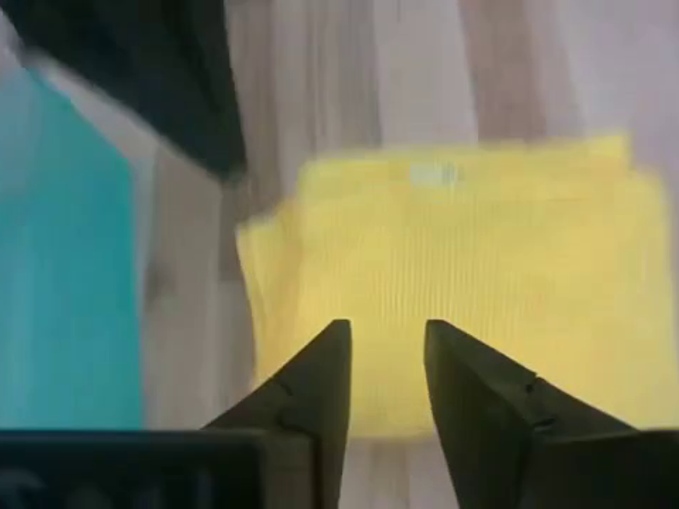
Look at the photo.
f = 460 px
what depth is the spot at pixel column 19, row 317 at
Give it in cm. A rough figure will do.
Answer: 26
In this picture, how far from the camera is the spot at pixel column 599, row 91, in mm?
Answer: 198
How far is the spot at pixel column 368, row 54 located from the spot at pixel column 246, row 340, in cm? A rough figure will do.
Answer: 16
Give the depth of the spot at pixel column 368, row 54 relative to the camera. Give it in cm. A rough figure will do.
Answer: 24
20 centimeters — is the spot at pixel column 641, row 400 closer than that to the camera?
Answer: Yes.
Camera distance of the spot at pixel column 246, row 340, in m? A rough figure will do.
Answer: 0.21
